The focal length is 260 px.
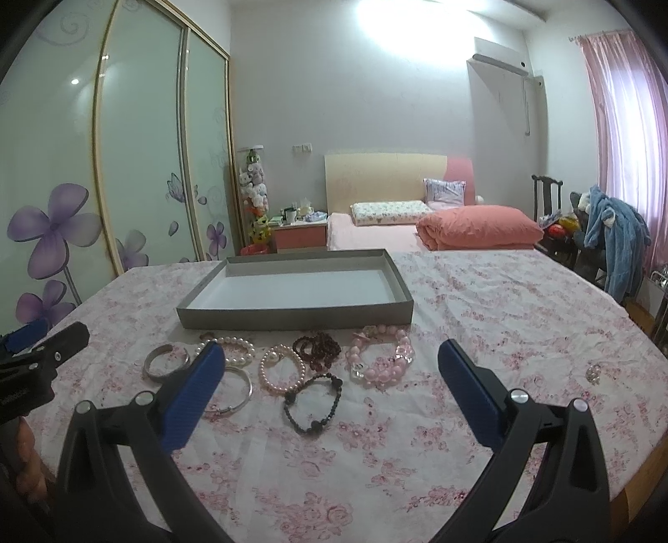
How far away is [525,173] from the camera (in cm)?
218.1

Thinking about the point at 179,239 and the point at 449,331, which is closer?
the point at 449,331

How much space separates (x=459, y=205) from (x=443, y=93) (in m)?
1.19

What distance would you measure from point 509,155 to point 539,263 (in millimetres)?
2552

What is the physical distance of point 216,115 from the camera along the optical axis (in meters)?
1.77

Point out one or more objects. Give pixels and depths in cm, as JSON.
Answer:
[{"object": "tray", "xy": [292, 319], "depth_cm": 31.6}]

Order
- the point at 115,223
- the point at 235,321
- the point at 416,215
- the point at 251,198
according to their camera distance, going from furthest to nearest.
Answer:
the point at 251,198 > the point at 416,215 > the point at 115,223 > the point at 235,321

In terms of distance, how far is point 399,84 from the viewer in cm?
192.6

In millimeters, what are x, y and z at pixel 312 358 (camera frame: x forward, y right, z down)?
(273, -22, 94)

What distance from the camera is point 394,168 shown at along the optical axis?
7.208 feet

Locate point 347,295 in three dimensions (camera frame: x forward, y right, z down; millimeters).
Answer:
(399, 23, 36)

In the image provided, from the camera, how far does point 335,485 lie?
0.453 ft

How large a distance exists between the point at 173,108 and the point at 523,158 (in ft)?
11.06

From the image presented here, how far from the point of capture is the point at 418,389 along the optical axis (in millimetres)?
220

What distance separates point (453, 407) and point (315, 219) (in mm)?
2094

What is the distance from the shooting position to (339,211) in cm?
233.8

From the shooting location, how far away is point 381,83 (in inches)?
76.03

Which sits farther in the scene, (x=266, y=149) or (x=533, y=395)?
(x=266, y=149)
